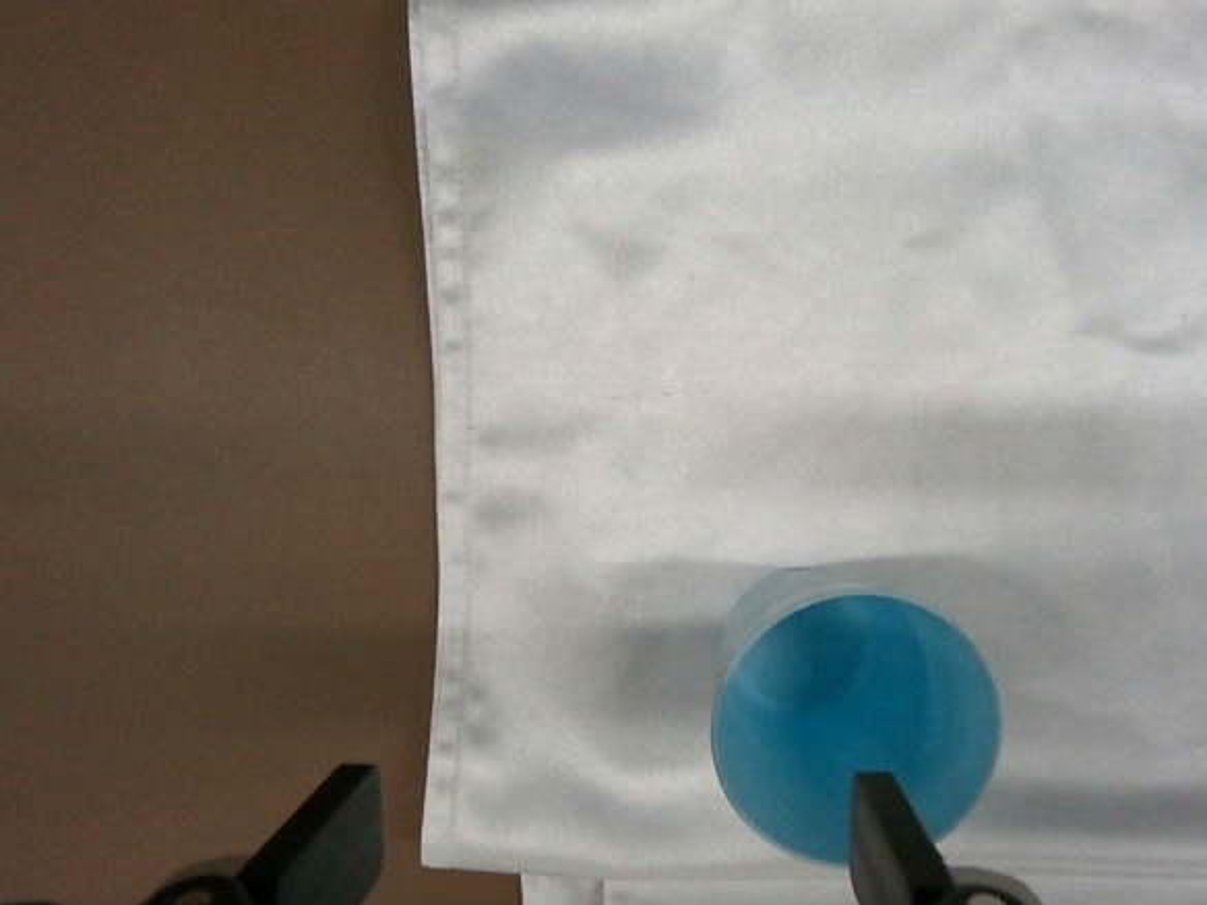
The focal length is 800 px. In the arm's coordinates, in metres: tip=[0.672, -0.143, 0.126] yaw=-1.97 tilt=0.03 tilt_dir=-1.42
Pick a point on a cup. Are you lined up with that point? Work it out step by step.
Cup: pixel (860, 718)
Where the gripper would land: (630, 655)
Gap right in the picture: about 0.079 m
Gap up in the picture: about -0.021 m
Picture right, in the arm's axes = (cos(yaw), sin(yaw)) = (cos(-1.97), sin(-1.97)) = (-0.389, -0.921)
Picture up, in the arm's axes = (-sin(yaw), cos(yaw)) = (0.921, -0.389)
Move = gap right * picture right + gap up * picture up = 0.079 * (-0.389, -0.921) + (-0.021) * (0.921, -0.389) = (-0.050, -0.065) m
Target = tip + move = (0.672, -0.143) + (-0.050, -0.065) = (0.622, -0.208) m
Distance to move = sqrt((-0.050)^2 + (-0.065)^2) = 0.082 m
Lined up (within 0.02 m)? 0.082 >= 0.02, so no
